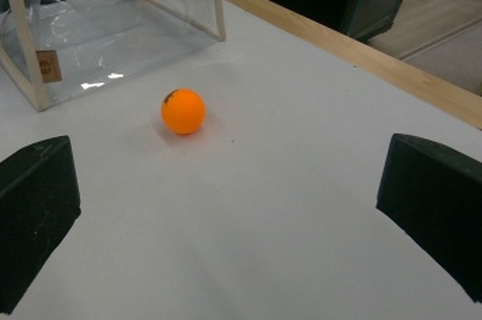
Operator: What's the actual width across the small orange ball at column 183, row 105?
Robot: 0.038 meters.
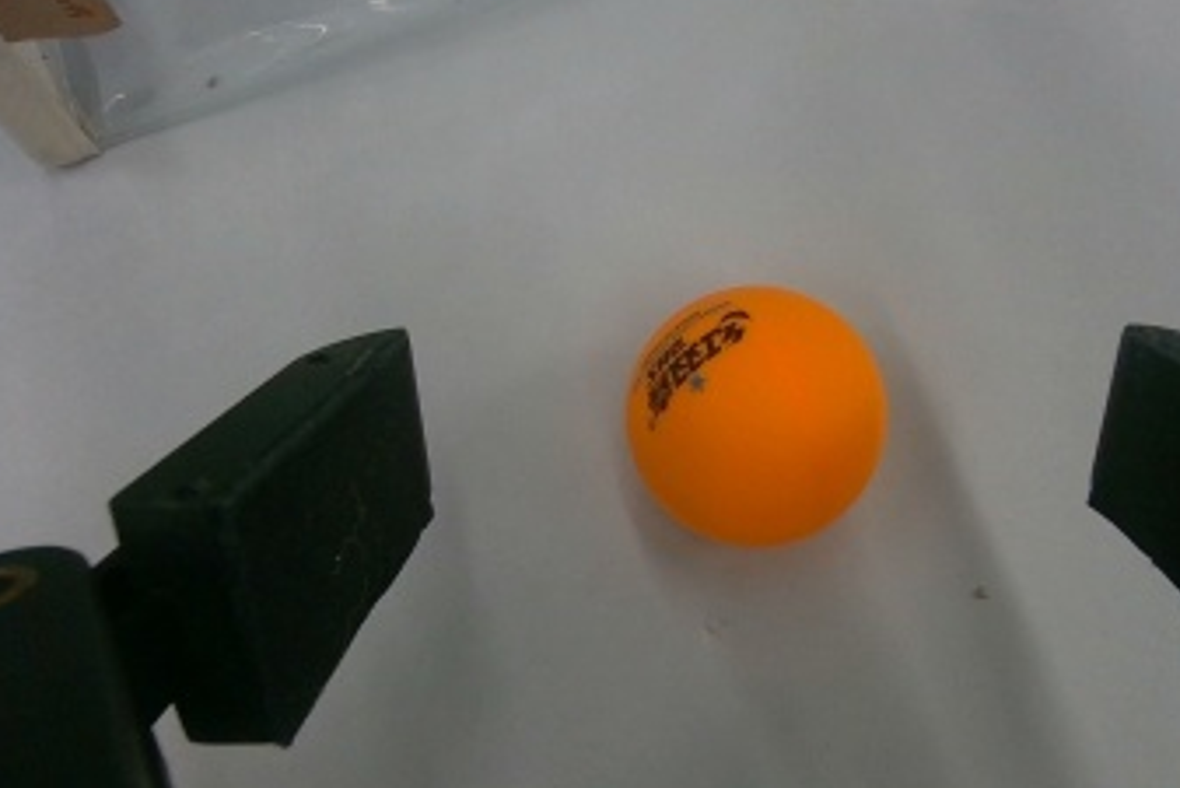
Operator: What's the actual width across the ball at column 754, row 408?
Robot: 0.037 meters.
